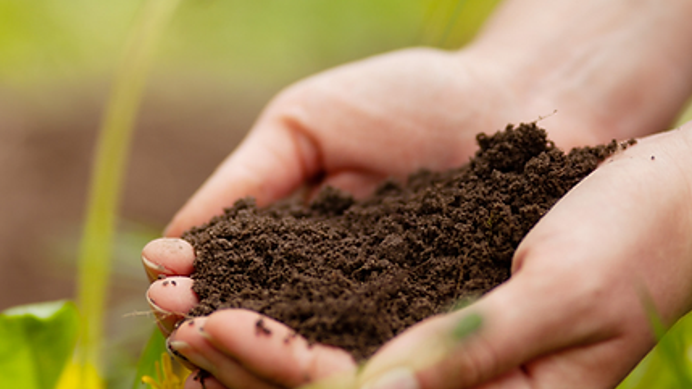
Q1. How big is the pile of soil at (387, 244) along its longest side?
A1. 12.9 cm

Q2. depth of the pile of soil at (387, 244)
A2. 26.9 cm

